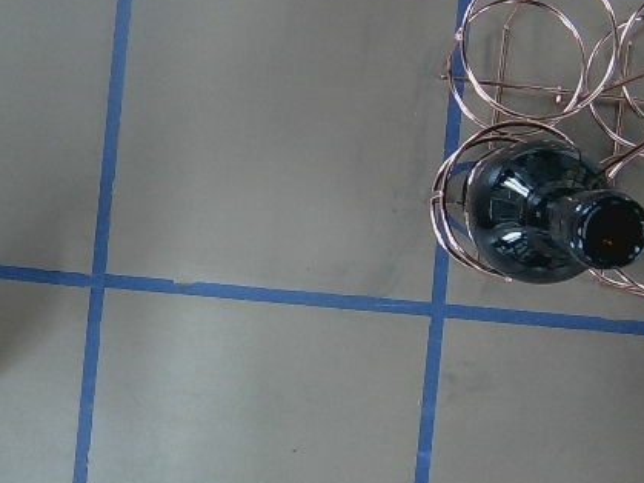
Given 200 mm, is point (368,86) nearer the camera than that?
no

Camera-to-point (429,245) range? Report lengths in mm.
504 mm

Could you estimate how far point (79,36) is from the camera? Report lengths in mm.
519 mm

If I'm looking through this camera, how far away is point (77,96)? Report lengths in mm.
519 mm

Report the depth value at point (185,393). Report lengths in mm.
515 mm

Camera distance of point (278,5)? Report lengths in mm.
509 mm

